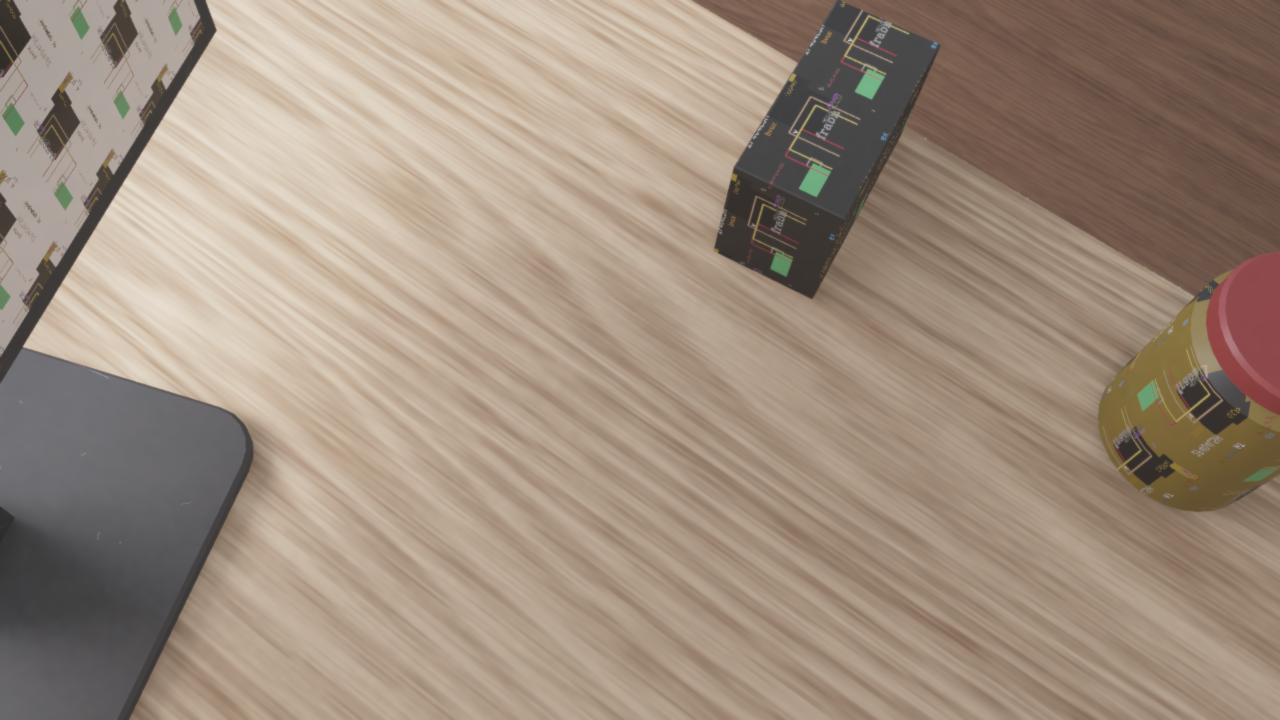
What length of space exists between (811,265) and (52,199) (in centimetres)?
36.4

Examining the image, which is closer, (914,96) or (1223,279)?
(1223,279)

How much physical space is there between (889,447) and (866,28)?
0.23 meters

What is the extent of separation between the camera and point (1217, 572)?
588 mm

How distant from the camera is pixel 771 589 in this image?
56.8cm

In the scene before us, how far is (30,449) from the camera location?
563mm

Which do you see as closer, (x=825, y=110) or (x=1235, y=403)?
(x=1235, y=403)

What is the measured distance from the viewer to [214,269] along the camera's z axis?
625 mm

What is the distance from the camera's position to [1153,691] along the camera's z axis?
559 millimetres

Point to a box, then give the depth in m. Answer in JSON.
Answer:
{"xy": [822, 147], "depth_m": 0.589}

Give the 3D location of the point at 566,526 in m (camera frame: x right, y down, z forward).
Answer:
(-0.037, 0.083, 0.575)

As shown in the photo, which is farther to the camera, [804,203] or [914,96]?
[914,96]

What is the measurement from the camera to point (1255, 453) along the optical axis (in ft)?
1.73

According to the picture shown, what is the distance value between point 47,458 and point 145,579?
0.270ft

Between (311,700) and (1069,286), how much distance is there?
18.17 inches

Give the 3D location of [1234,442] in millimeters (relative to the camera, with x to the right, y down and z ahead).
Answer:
(271, 38, 527)

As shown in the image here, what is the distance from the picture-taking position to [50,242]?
495 millimetres

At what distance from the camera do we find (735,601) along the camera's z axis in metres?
0.56
